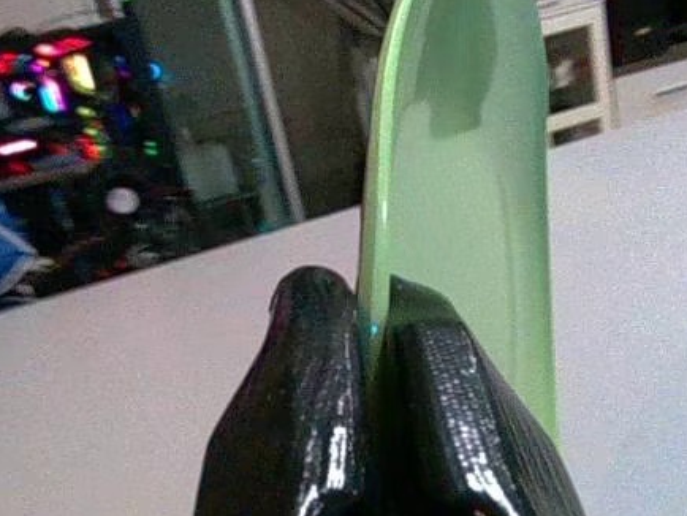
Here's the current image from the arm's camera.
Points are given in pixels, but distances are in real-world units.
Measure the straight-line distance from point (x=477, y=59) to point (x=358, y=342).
~117 mm
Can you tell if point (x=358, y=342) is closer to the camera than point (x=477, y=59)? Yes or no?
yes
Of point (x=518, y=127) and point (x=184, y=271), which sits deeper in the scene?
point (x=184, y=271)
